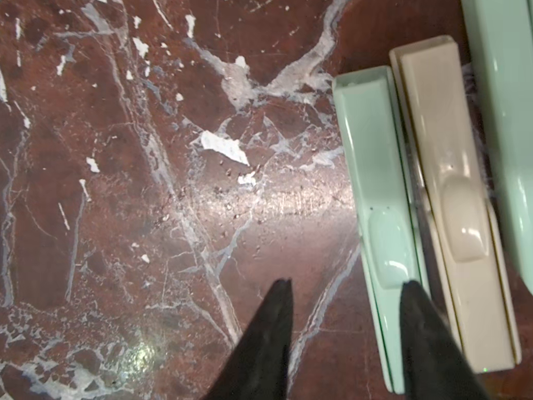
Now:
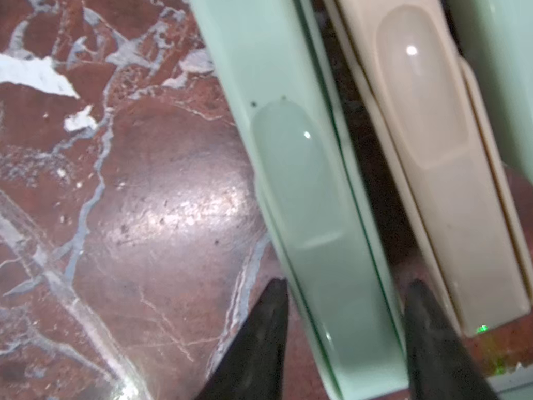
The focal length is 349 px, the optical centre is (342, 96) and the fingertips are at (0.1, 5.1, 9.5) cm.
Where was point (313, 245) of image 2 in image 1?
[387, 296]
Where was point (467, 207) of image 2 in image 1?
[479, 293]
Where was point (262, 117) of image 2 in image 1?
[374, 216]
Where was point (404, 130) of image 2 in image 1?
[447, 241]
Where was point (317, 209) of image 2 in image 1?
[397, 273]
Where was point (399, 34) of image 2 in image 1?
[454, 189]
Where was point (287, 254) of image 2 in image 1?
[371, 298]
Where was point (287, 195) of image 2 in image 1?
[378, 266]
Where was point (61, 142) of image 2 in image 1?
[233, 189]
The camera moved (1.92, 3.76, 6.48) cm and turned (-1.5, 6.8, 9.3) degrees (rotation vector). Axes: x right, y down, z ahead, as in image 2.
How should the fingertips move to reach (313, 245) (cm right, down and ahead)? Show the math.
Match in image 1: (387, 296)
Lens distortion: small
Without the rotation = (387, 296) rotated by (1.5, -6.8, -9.3) degrees = (375, 275)
Shift in x = 375 - 313 = 62 px
Pixels from centre = 375 - 342 = 33 px
Depth = (focal length × move right - pixels from centre × move ahead) / shift = (349 × 1.92 - 33 × 6.48) / 62 = (670.08 - 213.84) / 62 = 456.24 / 62 = 7.4 cm
Right of the camera ≈ -0.6 cm
Down from the camera ≈ 2.9 cm
Offset = (right, down, depth) - fingertips = (-0.6, 2.9, 7.4) - (0.1, 5.1, 9.5) = (-0.7, -2.2, -2.1) cm
Between the fingers? no
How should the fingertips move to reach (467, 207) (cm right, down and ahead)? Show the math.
Match in image 1: (479, 293)
Lens distortion: small, but non-square pixels can throw off triangulation
Estimated depth ≈ 9.0 cm
Right of the camera ≈ 3.2 cm
Down from the camera ≈ 2.7 cm
Offset = (right, down, depth) - fingertips = (3.2, 2.7, 9.0) - (0.1, 5.1, 9.5) = (3.1, -2.4, -0.5) cm
Between the fingers? no
